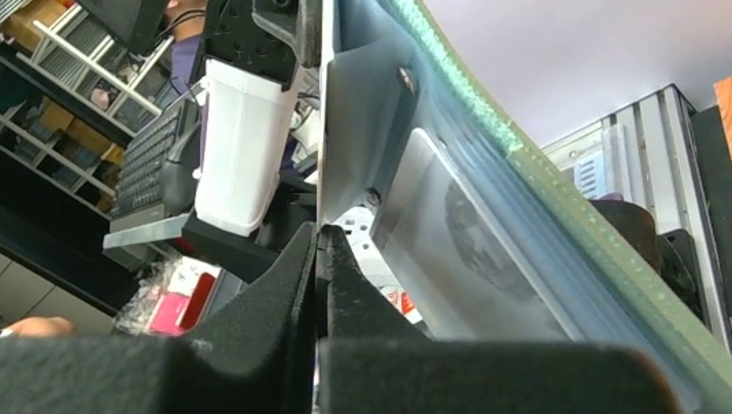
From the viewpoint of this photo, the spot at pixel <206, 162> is 42.6 centimeters away.
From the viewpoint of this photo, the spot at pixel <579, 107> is 72.8 centimeters away.
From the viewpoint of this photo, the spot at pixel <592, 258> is 8.7 centimeters away.
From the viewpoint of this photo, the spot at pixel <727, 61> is 63.6 centimeters away.
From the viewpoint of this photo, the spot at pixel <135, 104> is 413.5 centimeters away.
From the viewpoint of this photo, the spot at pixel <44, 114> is 413.7 centimeters away.
